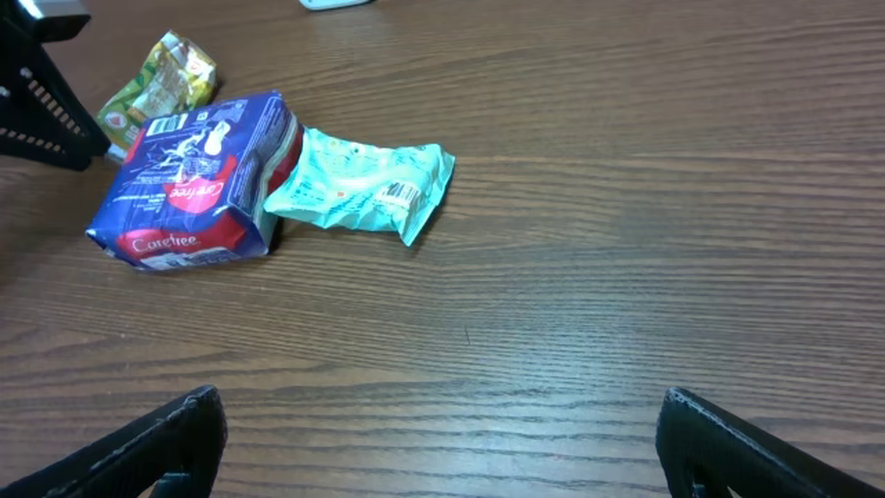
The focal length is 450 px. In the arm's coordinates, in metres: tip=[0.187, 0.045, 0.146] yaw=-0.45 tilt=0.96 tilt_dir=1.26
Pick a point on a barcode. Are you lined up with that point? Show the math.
Barcode: pixel (401, 192)
Spot straight below the gripper: (499, 464)
Offset right in the picture ≈ -0.054 m
Offset up in the picture ≈ 0.162 m
Picture right, in the arm's axes = (cos(yaw), sin(yaw)) = (cos(-0.45), sin(-0.45)) = (0.900, -0.435)
Picture up, in the arm's axes = (-sin(yaw), cos(yaw)) = (0.435, 0.900)
Move = offset right · picture right + offset up · picture up = -0.054 · (0.900, -0.435) + 0.162 · (0.435, 0.900) = (0.022, 0.169) m
New position = tip + move = (0.187, 0.045) + (0.022, 0.169) = (0.209, 0.214) m
Distance to move = √(0.022² + 0.169²) = 0.170 m
Lined up (within 0.02 m)? 0.170 ≥ 0.02, so no
